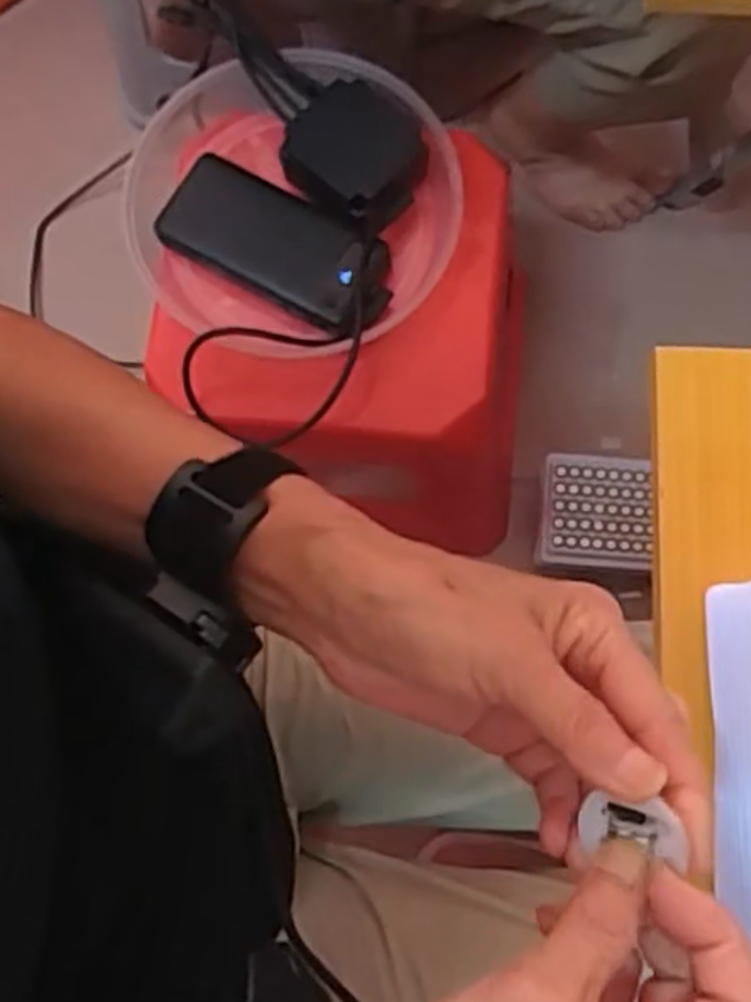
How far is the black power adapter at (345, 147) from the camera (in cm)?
65.8
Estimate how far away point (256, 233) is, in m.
0.66
